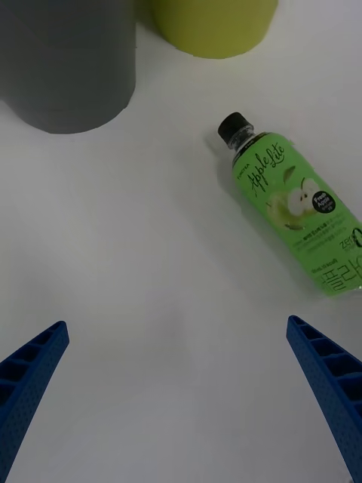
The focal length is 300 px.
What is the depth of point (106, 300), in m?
0.28
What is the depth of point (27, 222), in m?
0.30
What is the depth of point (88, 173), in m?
0.32
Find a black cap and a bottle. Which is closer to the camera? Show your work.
Black cap: pixel (234, 123), depth ≈ 29.9 cm
Bottle: pixel (312, 220), depth ≈ 25.9 cm
Depths: 25.9 < 29.9
Closer to the camera: bottle
